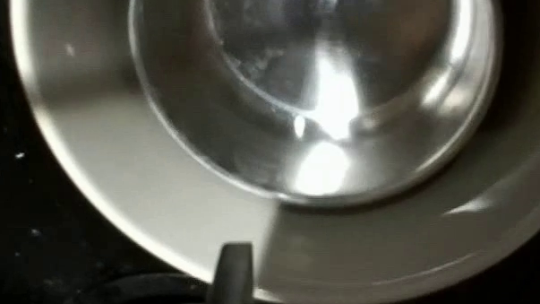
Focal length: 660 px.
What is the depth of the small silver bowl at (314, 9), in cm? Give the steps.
True span: about 13.7 cm
Edge pixels: (130, 38), (500, 38)
Span in pixels = 500 - 130 = 370 px
Distance = focal length * true span / span in pixels = 660 * 13.7 / 370 = 24.4 cm
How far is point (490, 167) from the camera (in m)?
0.246
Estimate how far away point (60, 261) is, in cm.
35.8
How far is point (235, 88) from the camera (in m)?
0.271
